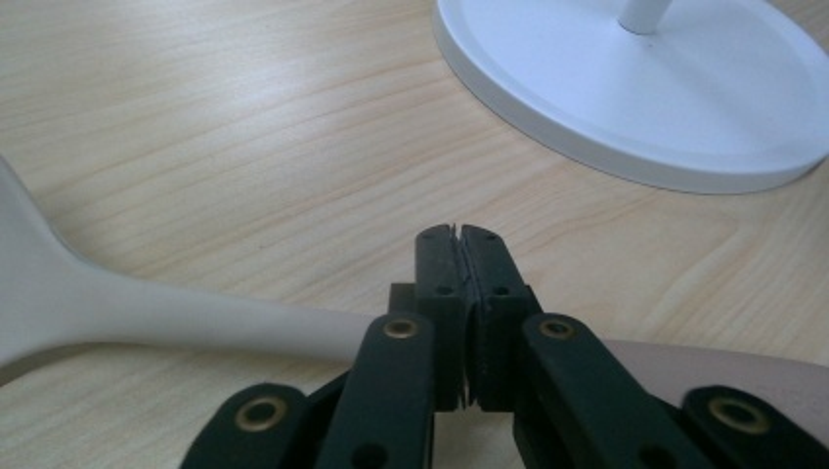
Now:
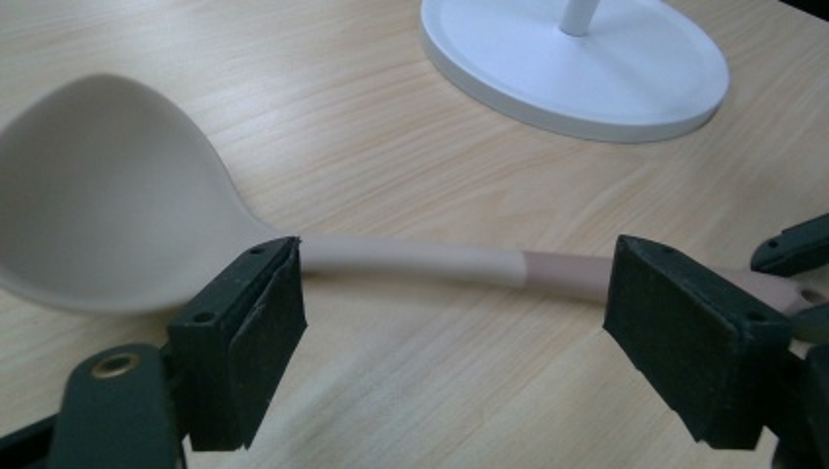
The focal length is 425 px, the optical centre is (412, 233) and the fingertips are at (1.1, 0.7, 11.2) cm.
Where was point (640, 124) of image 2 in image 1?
[731, 171]
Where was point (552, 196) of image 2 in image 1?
[612, 279]
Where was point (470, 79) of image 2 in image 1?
[497, 91]
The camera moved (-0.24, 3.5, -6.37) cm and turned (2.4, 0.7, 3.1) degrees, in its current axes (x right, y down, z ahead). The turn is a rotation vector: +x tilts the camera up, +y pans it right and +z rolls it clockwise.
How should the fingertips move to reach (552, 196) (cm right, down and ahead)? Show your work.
Match in image 1: (612, 279)
Lens distortion: small
Corrected for the turn = (612, 279) rotated by (-2.4, -0.7, -3.1) degrees = (609, 286)
Parallax in y = 286 - 196 = 90 px
Pixels from centre = 286 - 233 = 53 px
Depth = (focal length · move down - pixels from centre · move ahead) / parallax = (425 · 3.5 - 53 · (-6.37)) / 90 = (1487.5 - (-337.61)) / 90 = 1825.11 / 90 = 20.3 cm
Right of the camera = (x - centre x) · depth / focal length = (552 - 412) · 20.3 / 425 = 6.7 cm
Down from the camera = (y - centre y) · depth / focal length = (196 - 233) · 20.3 / 425 = -1.8 cm
Offset = (right, down, depth) - fingertips = (6.7, -1.8, 20.3) - (1.1, 0.7, 11.2) = (5.6, -2.5, 9.1) cm
Between the fingers? no
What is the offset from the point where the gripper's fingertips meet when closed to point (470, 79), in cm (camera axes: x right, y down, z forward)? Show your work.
Match in image 1: (497, 91)
Lens distortion: small
Corrected for the turn = (497, 91) rotated by (-2.4, -0.7, -3.1) degrees = (483, 107)
Parallax in y = 107 - 79 = 28 px
Pixels from centre = 107 - 233 = -126 px
Depth = (focal length · move down - pixels from centre · move ahead) / parallax = (425 · 3.5 - (-126) · (-6.37)) / 28 = (1487.5 - 802.62) / 28 = 684.88 / 28 = 24.5 cm
Right of the camera = (x - centre x) · depth / focal length = (470 - 412) · 24.5 / 425 = 3.3 cm
Down from the camera = (y - centre y) · depth / focal length = (79 - 233) · 24.5 / 425 = -8.9 cm
Offset = (right, down, depth) - fingertips = (3.3, -8.9, 24.5) - (1.1, 0.7, 11.2) = (2.2, -9.6, 13.3) cm
Between the fingers? no
